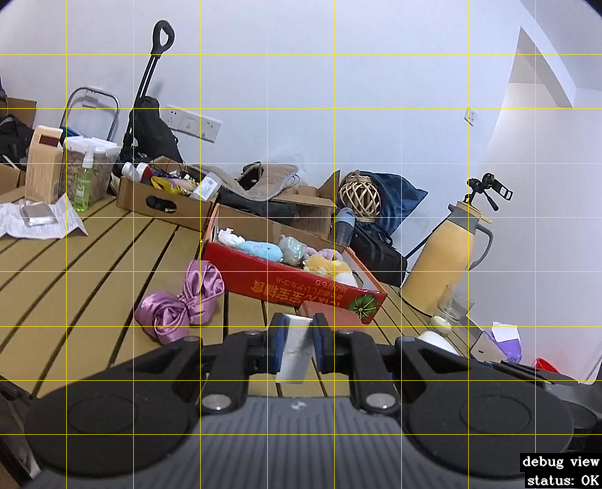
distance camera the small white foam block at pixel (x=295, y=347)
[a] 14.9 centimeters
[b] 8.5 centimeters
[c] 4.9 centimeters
a
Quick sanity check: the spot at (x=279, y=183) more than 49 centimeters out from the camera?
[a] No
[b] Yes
b
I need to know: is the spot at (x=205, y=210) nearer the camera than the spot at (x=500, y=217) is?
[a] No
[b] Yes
b
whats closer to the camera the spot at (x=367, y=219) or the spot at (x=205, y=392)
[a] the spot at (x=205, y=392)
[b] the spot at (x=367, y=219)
a
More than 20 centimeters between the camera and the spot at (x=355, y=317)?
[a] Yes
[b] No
a
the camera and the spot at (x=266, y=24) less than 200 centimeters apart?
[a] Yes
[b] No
a
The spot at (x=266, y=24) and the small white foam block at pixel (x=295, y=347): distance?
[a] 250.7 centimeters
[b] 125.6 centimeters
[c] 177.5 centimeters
b
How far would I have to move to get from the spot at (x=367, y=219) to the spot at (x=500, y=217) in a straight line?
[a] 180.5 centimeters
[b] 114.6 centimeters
a
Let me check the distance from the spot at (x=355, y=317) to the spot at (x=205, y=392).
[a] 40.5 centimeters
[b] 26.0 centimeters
a
